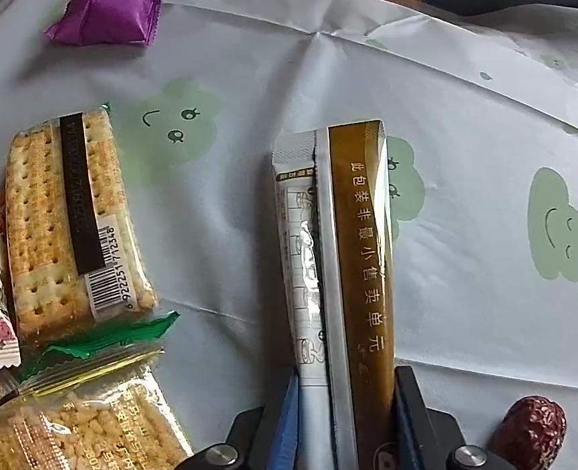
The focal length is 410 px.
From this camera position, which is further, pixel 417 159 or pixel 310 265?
pixel 417 159

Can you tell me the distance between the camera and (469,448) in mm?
69

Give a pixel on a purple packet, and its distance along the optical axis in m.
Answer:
[105,17], 0.184 m

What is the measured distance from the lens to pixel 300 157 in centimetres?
13.6

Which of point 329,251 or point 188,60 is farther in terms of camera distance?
point 188,60

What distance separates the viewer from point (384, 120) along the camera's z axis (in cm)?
19.1

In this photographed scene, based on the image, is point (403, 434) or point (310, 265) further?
point (310, 265)

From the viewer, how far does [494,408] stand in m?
0.127

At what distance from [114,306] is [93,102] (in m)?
0.113

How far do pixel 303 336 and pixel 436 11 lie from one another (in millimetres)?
724

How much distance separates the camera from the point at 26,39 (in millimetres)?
194

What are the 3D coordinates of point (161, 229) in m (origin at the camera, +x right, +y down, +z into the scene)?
(-0.048, -0.002, 0.149)

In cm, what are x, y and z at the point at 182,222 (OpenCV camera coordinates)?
(-4.0, -0.5, 15.2)

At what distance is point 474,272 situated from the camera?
155 mm

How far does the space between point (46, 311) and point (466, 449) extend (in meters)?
0.123

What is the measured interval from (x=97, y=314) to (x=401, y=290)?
0.348 feet

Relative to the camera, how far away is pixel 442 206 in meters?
0.170

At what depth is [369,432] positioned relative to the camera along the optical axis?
3.78 inches

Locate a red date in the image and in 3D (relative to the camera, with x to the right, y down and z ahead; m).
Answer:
(530, 433), at (0.078, 0.065, 0.106)
